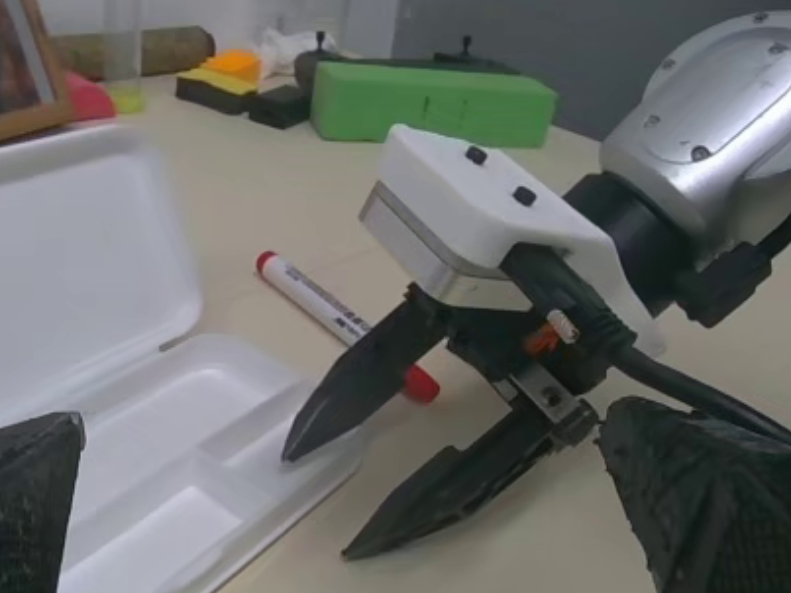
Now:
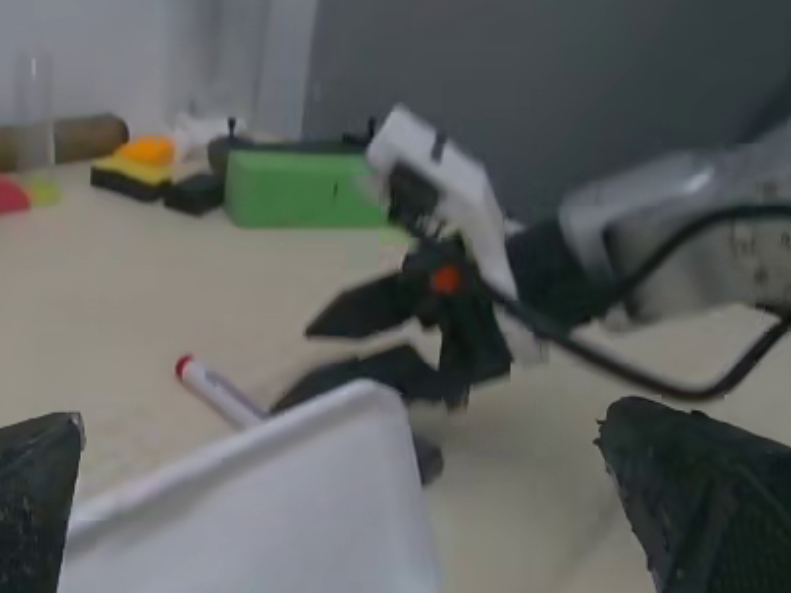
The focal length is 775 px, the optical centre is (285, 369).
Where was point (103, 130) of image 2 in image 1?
[189, 42]
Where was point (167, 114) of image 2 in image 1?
[254, 31]
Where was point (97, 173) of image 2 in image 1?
[183, 83]
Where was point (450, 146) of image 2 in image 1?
moved
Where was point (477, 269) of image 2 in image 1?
moved
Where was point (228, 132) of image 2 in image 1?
[316, 47]
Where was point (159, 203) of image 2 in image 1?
[244, 116]
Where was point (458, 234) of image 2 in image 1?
moved
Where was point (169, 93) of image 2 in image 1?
[258, 7]
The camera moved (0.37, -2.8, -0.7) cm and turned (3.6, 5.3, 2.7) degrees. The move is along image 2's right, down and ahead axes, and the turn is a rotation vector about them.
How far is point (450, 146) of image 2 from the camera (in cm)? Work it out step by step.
Match in image 1: it moved, so can't triangulate
Depth by eye ≈ 29.5 cm
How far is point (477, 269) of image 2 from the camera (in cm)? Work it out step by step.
Match in image 1: it moved, so can't triangulate
Depth by eye ≈ 30.6 cm
